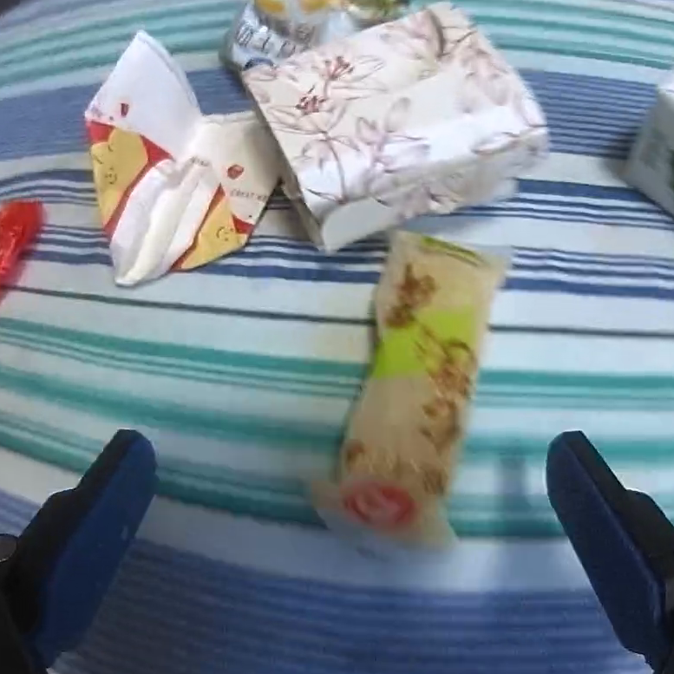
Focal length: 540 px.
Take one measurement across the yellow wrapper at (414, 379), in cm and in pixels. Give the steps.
Actual span ≈ 8.3 cm
Edges: (376, 535), (449, 241)
Apparent span = √((449 − 376)² + (535 − 241)²) = 303 px
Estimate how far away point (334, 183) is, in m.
0.147
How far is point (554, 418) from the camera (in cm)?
13.7
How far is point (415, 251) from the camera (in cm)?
15.2
